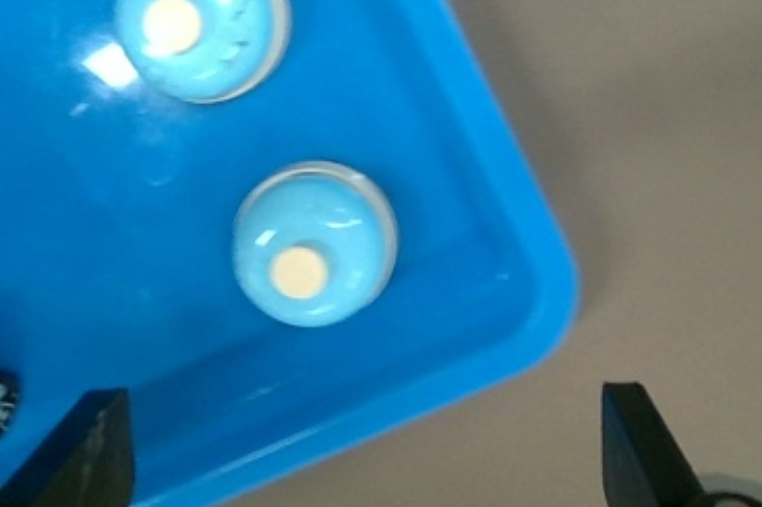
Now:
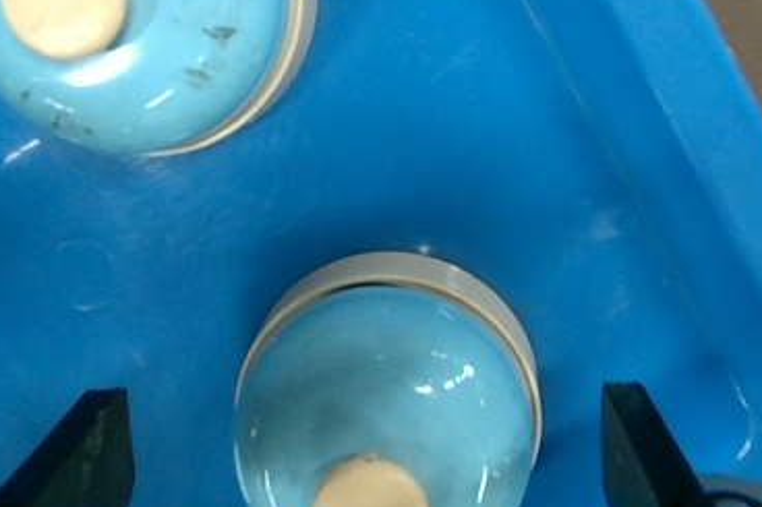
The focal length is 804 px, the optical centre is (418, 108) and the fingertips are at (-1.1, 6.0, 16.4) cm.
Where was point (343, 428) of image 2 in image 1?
[289, 234]
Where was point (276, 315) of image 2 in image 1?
[260, 188]
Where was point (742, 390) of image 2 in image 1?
[497, 245]
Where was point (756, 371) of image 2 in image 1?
[496, 231]
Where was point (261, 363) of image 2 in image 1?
[250, 207]
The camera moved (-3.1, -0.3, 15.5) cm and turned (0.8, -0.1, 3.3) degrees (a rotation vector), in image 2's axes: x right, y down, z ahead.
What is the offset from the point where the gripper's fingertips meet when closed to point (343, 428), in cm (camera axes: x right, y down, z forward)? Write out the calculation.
In image 1: (289, 234)
Lens distortion: small
With the camera's turn undone = (289, 234) rotated by (-0.8, 0.1, -3.3) degrees = (298, 253)
Parallax in y = 253 - 428 = -175 px
Pixels from centre = 253 - 108 = 145 px
Depth = (focal length * move down - pixels from centre * move ahead) / parallax = (804 * (-0.3) - 145 * 15.5) / (-175) = (-241.2 - 2247.5) / (-175) = -2488.7 / (-175) = 14.2 cm
Right of the camera = (x - centre x) * depth / focal length = (343 - 418) * 14.2 / 804 = -1.3 cm
Down from the camera = (y - centre y) * depth / focal length = (428 - 108) * 14.2 / 804 = 5.7 cm
From the fingertips = (right, down, depth) - fingertips = (-1.3, 5.7, 14.2) - (-1.1, 6.0, 16.4) = (-0.2, -0.3, -2.2) cm
Is that point where the fingertips would close? yes
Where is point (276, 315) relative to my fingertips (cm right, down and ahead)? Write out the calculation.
In image 1: (260, 188)
Lens distortion: small
With the camera's turn undone = (260, 188) rotated by (-0.8, 0.1, -3.3) degrees = (266, 208)
Parallax in y = 208 - 315 = -107 px
Pixels from centre = 208 - 108 = 100 px
Depth = (focal length * move down - pixels from centre * move ahead) / parallax = (804 * (-0.3) - 100 * 15.5) / (-107) = (-241.2 - 1550) / (-107) = -1791.2 / (-107) = 16.7 cm
Right of the camera = (x - centre x) * depth / focal length = (276 - 418) * 16.7 / 804 = -2.9 cm
Down from the camera = (y - centre y) * depth / focal length = (315 - 108) * 16.7 / 804 = 4.3 cm
From the fingertips = (right, down, depth) - fingertips = (-2.9, 4.3, 16.7) - (-1.1, 6.0, 16.4) = (-1.8, -1.7, 0.3) cm
Is that point where the fingertips would close? maybe
